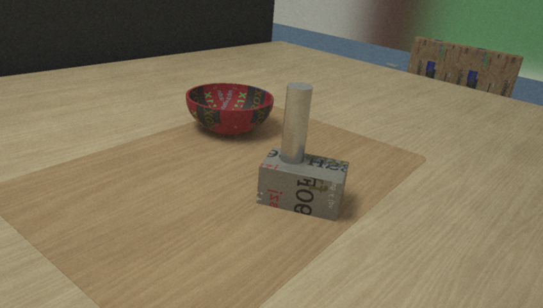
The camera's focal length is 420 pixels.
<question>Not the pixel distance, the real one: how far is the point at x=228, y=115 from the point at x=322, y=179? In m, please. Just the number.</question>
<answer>0.14</answer>
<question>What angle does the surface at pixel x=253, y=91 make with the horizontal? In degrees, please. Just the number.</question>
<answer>84</answer>
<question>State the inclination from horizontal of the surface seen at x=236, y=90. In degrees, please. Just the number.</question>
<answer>82</answer>
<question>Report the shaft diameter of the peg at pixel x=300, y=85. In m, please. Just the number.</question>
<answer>0.02</answer>
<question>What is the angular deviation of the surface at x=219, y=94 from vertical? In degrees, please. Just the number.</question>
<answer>17</answer>
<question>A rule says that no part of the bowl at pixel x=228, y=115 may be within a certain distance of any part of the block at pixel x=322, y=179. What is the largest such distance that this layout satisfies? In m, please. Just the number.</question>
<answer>0.08</answer>
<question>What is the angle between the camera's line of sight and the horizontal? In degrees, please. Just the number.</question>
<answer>25</answer>
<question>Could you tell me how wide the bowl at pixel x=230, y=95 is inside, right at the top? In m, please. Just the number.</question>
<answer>0.09</answer>
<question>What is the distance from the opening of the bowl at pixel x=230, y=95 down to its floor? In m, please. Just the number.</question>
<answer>0.03</answer>
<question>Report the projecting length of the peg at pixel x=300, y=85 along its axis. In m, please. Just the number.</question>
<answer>0.06</answer>
